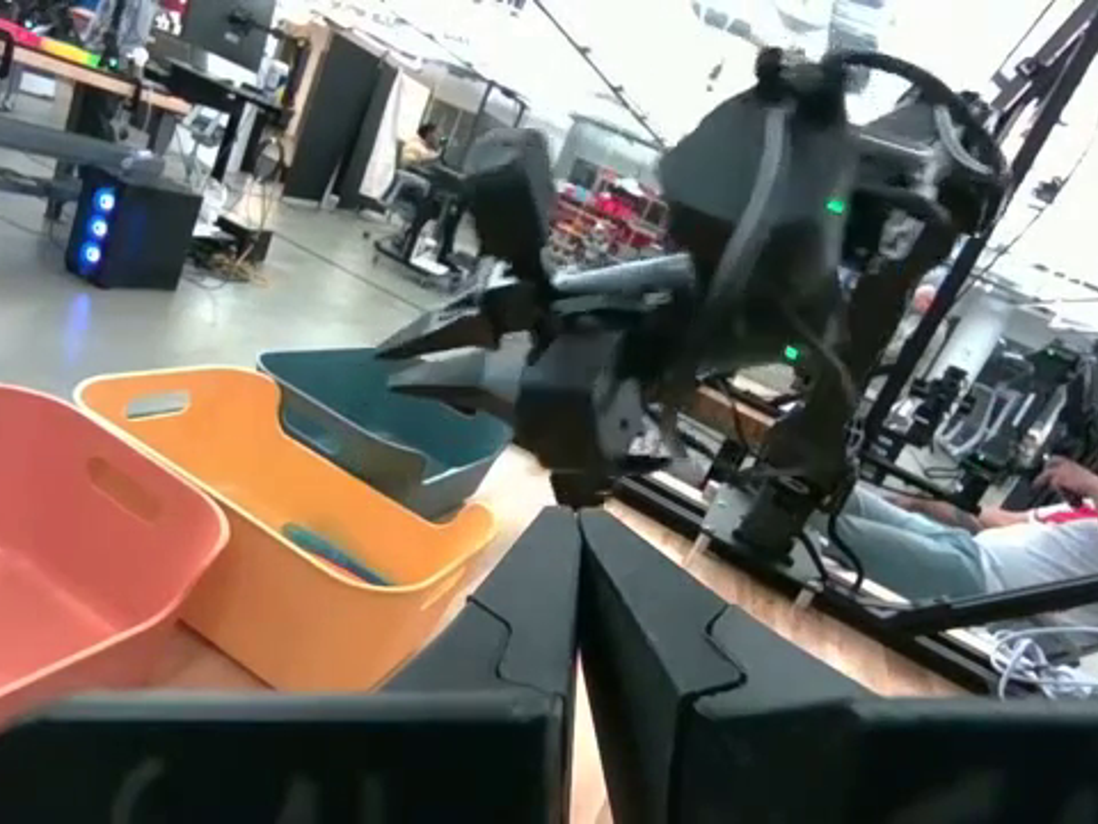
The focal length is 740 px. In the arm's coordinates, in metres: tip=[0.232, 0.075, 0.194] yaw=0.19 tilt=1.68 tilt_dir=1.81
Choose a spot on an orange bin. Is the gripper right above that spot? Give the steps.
Orange bin: at (316, 628)
Going straight down, the gripper lands: below the picture
Error right in the picture ≈ -0.042 m
Error up in the picture ≈ 0.181 m
Picture right, in the arm's axes = (cos(yaw), sin(yaw)) = (cos(0.19), sin(0.19)) = (0.982, 0.189)
Picture up, in the arm's axes = (-sin(yaw), cos(yaw)) = (-0.189, 0.982)
Move = error right × picture right + error up × picture up = -0.042 × (0.982, 0.189) + 0.181 × (-0.189, 0.982) = (-0.075, 0.170) m
New position = tip + move = (0.232, 0.075) + (-0.075, 0.170) = (0.157, 0.245) m
Distance to move = √((-0.075)² + 0.170²) = 0.186 m
Lined up (within 0.02 m)? 0.186 ≥ 0.02, so no
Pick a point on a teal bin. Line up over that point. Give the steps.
Teal bin: at (403, 465)
Going straight down, the gripper lands: below the picture
Error right in the picture ≈ -0.038 m
Error up in the picture ≈ 0.337 m
Picture right, in the arm's axes = (cos(yaw), sin(yaw)) = (cos(0.19), sin(0.19)) = (0.982, 0.189)
Picture up, in the arm's axes = (-sin(yaw), cos(yaw)) = (-0.189, 0.982)
Move = error right × picture right + error up × picture up = -0.038 × (0.982, 0.189) + 0.337 × (-0.189, 0.982) = (-0.101, 0.324) m
New position = tip + move = (0.232, 0.075) + (-0.101, 0.324) = (0.131, 0.399) m
Distance to move = √((-0.101)² + 0.324²) = 0.339 m
Lined up before the move (within 0.02 m)? 0.339 ≥ 0.02, so no
